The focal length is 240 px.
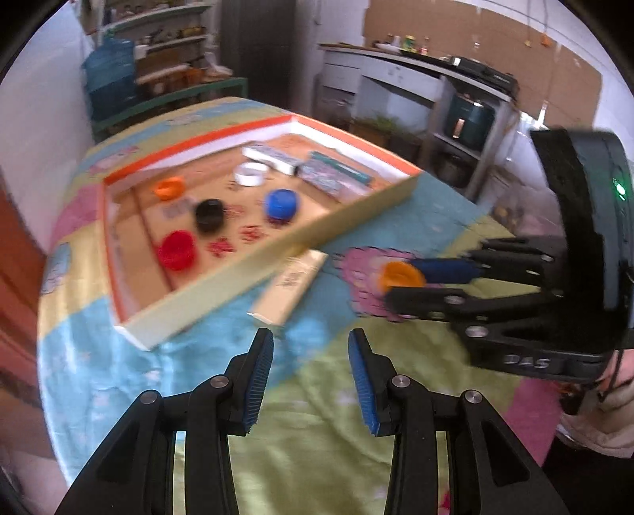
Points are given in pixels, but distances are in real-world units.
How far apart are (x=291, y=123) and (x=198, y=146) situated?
154 mm

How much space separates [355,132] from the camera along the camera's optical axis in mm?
1364

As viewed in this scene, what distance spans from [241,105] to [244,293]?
58.1 cm

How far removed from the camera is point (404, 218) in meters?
0.226

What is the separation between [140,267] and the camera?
0.155m

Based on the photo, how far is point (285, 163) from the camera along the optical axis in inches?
9.55

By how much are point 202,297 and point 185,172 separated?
20.4cm

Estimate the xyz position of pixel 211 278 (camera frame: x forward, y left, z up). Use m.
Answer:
(0.125, 0.055, -0.004)

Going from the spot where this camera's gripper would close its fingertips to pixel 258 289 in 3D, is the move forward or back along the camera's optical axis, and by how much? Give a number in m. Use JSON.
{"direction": "forward", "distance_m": 0.028}

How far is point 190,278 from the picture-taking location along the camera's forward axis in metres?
0.158

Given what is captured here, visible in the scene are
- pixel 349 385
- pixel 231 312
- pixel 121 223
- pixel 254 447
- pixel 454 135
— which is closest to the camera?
pixel 254 447

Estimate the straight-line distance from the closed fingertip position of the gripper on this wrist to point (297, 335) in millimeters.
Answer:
15

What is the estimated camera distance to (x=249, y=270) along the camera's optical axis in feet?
0.476

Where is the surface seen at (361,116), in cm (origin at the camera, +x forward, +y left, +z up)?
(132.4, -31.8, 99.5)

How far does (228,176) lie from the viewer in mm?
237

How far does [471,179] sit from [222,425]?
135.9 centimetres

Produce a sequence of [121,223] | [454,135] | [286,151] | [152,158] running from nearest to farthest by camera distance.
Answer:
[121,223], [152,158], [286,151], [454,135]

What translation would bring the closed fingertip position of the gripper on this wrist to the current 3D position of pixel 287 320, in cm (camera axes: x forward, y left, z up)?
(1.8, 1.5, 0.4)

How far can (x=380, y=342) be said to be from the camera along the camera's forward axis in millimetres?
143

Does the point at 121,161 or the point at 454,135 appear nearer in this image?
the point at 121,161

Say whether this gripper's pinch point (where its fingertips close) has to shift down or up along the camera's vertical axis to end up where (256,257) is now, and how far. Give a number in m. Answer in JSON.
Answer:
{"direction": "up", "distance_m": 0.043}

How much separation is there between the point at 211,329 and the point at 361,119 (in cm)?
159.7

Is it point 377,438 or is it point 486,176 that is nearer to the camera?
point 377,438

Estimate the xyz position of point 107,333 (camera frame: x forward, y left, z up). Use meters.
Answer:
(0.122, 0.144, -0.043)

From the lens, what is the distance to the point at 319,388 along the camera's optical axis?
12.3 cm

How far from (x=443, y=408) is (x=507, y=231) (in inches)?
11.50

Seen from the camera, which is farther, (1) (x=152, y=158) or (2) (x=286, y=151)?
(2) (x=286, y=151)
